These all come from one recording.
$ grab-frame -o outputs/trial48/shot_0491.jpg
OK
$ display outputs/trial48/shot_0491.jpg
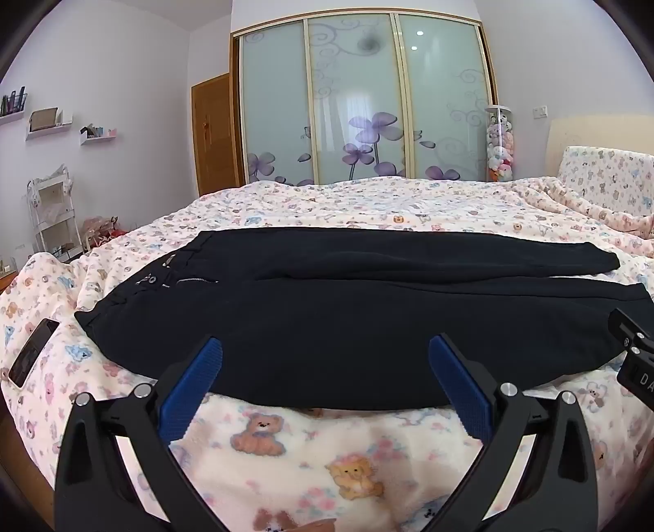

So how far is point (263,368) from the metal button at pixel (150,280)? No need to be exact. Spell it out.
thirty-one centimetres
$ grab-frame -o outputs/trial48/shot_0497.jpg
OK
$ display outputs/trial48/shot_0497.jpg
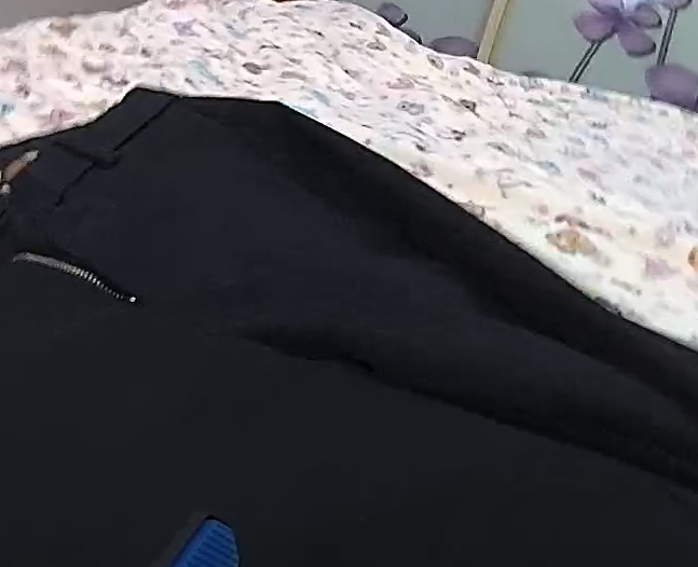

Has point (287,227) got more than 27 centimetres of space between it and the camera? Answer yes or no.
yes
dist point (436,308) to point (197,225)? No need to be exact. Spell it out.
fourteen centimetres
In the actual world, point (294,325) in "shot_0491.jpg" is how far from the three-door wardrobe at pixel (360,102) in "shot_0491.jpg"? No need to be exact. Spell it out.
two hundred twenty-three centimetres
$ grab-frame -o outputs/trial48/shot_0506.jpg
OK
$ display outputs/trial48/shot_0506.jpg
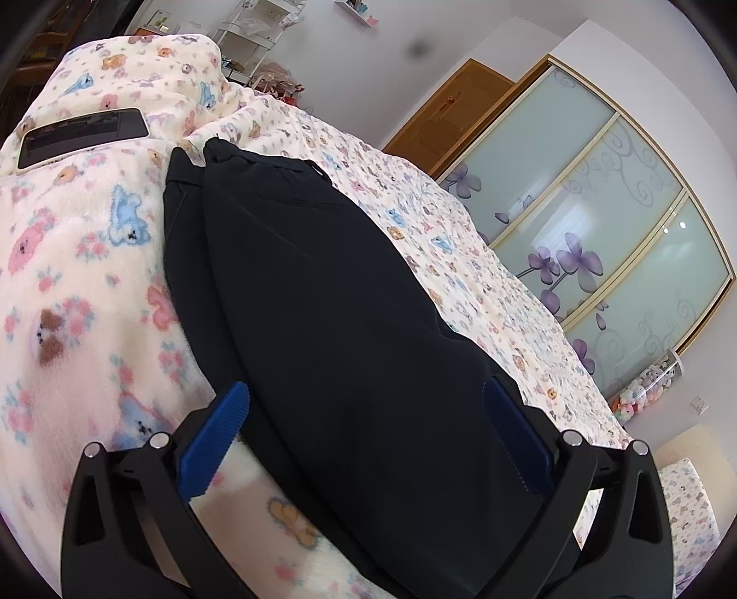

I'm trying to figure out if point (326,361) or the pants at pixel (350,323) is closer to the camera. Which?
point (326,361)
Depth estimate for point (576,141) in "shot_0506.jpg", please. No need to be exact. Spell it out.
one hundred forty-nine centimetres
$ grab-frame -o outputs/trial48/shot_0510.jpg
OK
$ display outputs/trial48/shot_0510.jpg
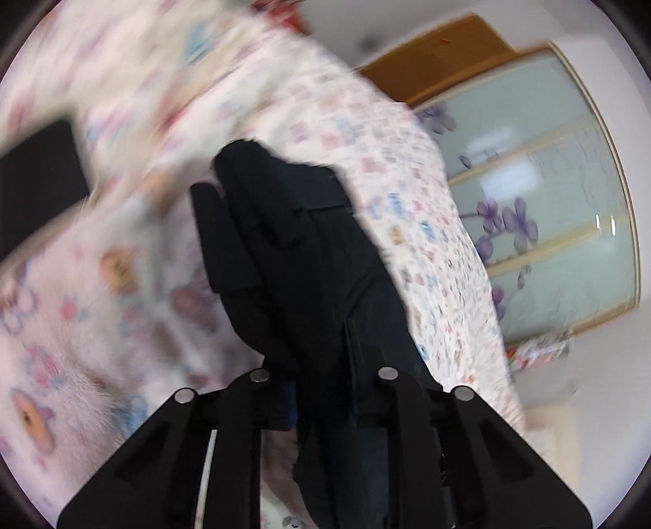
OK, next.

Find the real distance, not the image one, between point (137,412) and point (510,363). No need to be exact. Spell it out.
two hundred thirty-eight centimetres
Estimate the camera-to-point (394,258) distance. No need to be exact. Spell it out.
thirty-four centimetres
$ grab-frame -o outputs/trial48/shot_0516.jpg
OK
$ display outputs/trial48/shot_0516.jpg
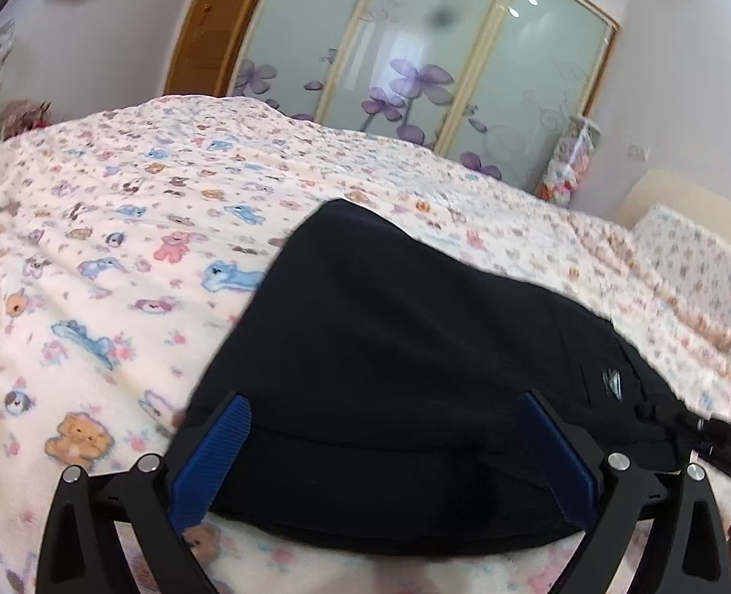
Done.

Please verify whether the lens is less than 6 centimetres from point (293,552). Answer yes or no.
no
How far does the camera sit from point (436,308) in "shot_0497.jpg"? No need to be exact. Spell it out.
twenty-eight centimetres
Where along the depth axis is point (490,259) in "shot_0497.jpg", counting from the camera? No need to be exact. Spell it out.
thirty-two centimetres
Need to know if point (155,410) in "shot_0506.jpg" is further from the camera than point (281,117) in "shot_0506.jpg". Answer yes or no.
no
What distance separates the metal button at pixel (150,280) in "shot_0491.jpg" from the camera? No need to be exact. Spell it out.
thirty-five centimetres
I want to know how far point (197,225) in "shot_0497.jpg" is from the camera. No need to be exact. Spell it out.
thirty-five centimetres
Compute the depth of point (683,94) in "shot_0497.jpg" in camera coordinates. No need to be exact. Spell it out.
one hundred eighty-eight centimetres
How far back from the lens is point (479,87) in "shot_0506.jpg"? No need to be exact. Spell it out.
two hundred twenty-six centimetres
